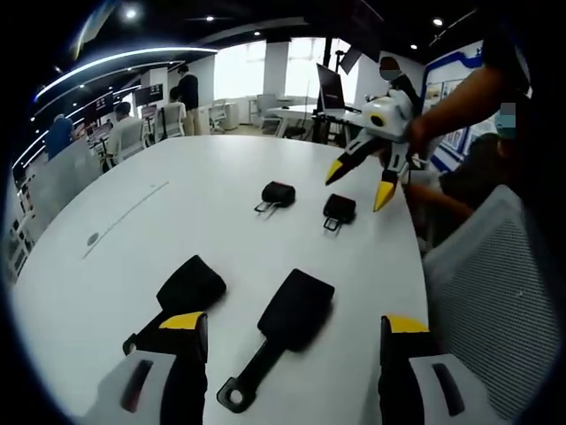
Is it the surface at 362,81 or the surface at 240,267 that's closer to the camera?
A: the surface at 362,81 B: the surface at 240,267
B
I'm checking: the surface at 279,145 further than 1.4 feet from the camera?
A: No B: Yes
B
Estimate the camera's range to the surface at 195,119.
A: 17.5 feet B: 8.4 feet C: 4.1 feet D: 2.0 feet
B
